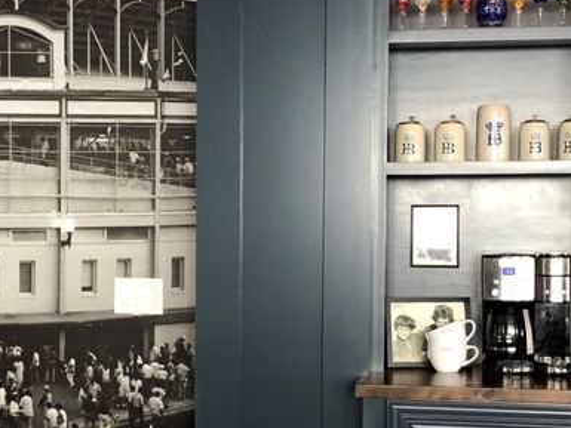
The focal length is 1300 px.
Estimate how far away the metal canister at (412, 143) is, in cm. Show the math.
Opposite edges: (409, 116), (409, 163)
Actual size ≈ 15.1 cm
Size in pixels = 163 - 116 = 47 px
Distance = focal length · actual size / size in pixels = 1300 · 15.1 / 47 = 417.7 cm
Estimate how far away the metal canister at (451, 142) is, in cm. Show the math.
Opposite edges: (450, 116), (450, 162)
Actual size ≈ 14.8 cm
Size in pixels = 162 - 116 = 46 px
Distance = focal length · actual size / size in pixels = 1300 · 14.8 / 46 = 418.3 cm
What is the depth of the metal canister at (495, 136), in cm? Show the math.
Opposite edges: (493, 103), (493, 162)
Actual size ≈ 18.9 cm
Size in pixels = 162 - 103 = 59 px
Distance = focal length · actual size / size in pixels = 1300 · 18.9 / 59 = 416.4 cm
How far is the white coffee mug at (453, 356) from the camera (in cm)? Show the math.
Opposite edges: (426, 355), (478, 357)
Actual size ≈ 16.2 cm
Size in pixels = √((478 - 426)² + (357 - 355)²) = 52 px
Distance = focal length · actual size / size in pixels = 1300 · 16.2 / 52 = 405.0 cm
